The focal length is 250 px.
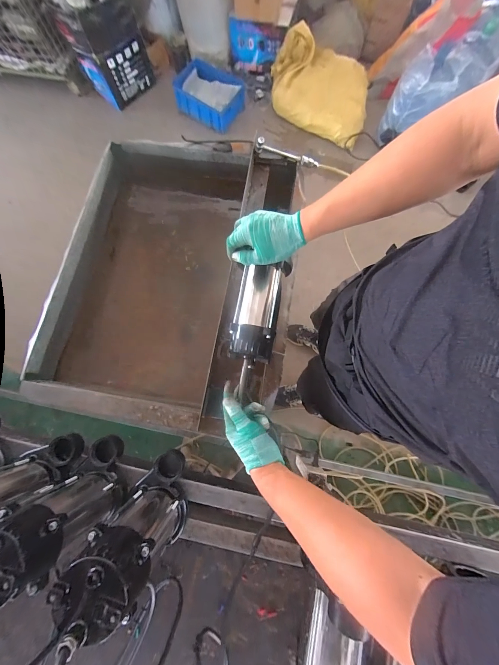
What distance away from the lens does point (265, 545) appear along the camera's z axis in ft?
1.589

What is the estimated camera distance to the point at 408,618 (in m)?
0.245

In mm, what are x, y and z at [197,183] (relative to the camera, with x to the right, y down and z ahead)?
(-162, -467, 792)

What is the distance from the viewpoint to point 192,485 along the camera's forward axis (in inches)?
20.37

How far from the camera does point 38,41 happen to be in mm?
1339

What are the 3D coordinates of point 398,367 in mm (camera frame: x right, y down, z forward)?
(167, 40, 285)

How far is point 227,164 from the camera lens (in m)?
0.741

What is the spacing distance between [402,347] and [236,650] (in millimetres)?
606

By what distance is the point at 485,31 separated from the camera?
1.212m

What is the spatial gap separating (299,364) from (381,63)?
1.828 m

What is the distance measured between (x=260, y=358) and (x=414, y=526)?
0.457 m

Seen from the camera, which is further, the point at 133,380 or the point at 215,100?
the point at 215,100

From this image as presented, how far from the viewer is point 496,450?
169mm

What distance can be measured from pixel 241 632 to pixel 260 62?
2484mm

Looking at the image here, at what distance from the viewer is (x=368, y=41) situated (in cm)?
157.7

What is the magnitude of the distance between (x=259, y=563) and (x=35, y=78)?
2.588 metres

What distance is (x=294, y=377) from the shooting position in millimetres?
1289

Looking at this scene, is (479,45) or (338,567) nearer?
(338,567)

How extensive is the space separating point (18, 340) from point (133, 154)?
4.114 ft

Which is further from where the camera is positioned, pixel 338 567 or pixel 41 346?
pixel 41 346

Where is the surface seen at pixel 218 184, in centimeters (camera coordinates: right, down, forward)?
(-9.5, -46.0, 78.8)

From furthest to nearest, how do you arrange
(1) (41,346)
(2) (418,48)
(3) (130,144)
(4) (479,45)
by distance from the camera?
1. (2) (418,48)
2. (4) (479,45)
3. (3) (130,144)
4. (1) (41,346)

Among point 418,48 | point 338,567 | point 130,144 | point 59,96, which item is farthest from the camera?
point 59,96
